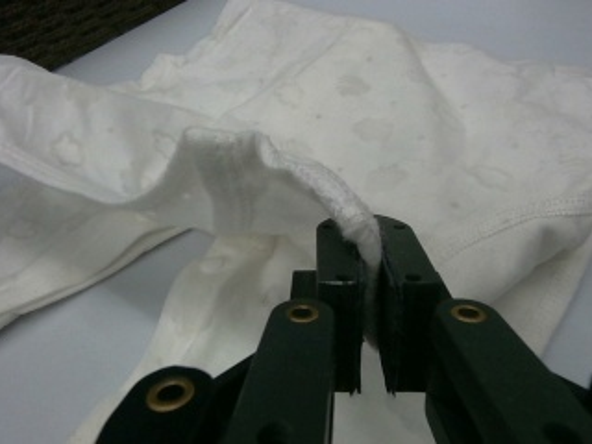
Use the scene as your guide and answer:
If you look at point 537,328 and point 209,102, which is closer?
point 537,328

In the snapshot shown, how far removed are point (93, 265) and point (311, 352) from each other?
0.506 ft

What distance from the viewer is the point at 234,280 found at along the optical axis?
0.496 feet

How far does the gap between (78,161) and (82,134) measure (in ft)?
0.043

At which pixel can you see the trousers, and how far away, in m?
(396,121), 0.172 m

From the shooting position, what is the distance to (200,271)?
0.162 m

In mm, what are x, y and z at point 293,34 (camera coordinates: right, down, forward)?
(-1, -121, 258)

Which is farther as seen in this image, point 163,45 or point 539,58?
point 163,45

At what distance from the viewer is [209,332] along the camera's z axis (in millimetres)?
137

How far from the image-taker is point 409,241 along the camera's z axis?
0.296 ft

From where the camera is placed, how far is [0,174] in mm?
257

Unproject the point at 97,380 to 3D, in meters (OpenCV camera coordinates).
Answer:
(-0.073, 0.058, 0.152)

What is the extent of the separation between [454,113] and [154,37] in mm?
301

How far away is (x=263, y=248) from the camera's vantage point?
0.161 m

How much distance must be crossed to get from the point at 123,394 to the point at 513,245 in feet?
0.434

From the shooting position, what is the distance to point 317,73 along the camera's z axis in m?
0.214

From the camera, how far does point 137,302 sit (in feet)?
0.558
